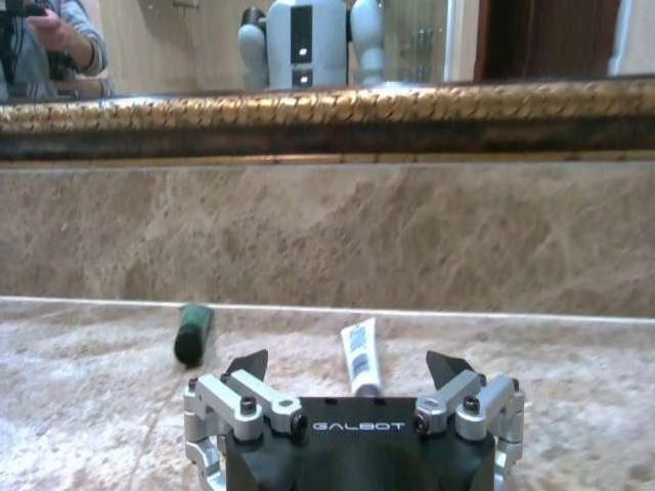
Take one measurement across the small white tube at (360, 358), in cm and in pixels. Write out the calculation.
Actual span ≈ 2.8 cm
Opposite edges: (345, 360), (378, 356)
Span in the image = √((378 - 345)² + (360 - 356)²) = 33 px
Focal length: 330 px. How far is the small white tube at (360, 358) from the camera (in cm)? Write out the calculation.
Distance = focal length × actual span / span in the image = 330 × 2.8 / 33 = 28.0 cm
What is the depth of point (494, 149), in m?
0.33
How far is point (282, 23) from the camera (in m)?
1.12
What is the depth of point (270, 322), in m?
0.36
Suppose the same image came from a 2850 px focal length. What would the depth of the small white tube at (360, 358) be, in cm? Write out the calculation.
Distance = focal length × actual span / span in the image = 2850 × 2.8 / 33 = 241.8 cm
